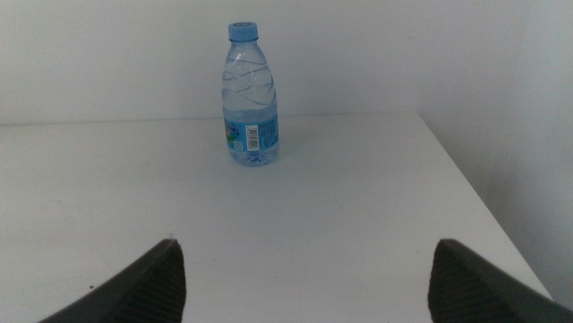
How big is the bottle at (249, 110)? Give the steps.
True size ≈ 16.6 cm
Endpoints: (244, 23), (253, 165)
Size in the image = √((253 − 244)² + (165 − 23)²) = 142 px
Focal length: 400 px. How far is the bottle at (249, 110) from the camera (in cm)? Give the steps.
Depth = focal length × true size / size in the image = 400 × 16.6 / 142 = 46.8 cm
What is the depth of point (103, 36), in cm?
57.3
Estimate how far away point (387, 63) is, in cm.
60.1
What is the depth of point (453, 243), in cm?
11.3
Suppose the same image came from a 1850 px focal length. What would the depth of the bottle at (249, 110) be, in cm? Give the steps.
Depth = focal length × true size / size in the image = 1850 × 16.6 / 142 = 216.3 cm
